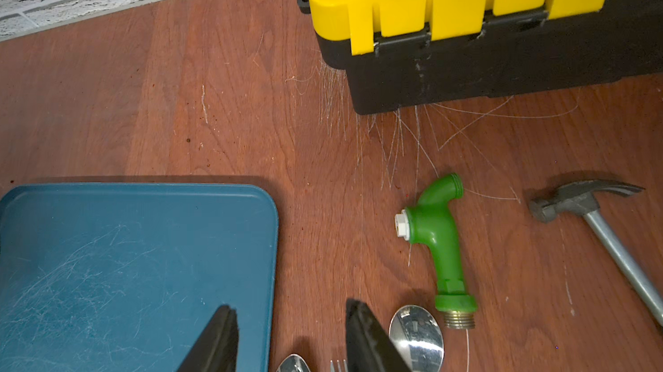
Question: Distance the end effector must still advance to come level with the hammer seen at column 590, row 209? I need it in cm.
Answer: about 11.0 cm

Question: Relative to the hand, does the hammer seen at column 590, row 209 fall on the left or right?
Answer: right

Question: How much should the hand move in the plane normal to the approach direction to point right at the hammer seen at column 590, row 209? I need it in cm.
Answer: right 20.6 cm, down 3.9 cm

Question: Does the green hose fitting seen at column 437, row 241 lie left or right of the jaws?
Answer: right

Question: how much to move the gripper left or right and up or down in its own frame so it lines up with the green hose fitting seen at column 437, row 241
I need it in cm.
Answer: right 10.3 cm, down 6.5 cm

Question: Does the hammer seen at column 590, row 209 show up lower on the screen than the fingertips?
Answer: no

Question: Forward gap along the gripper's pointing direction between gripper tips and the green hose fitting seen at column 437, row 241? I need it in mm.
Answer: about 108 mm

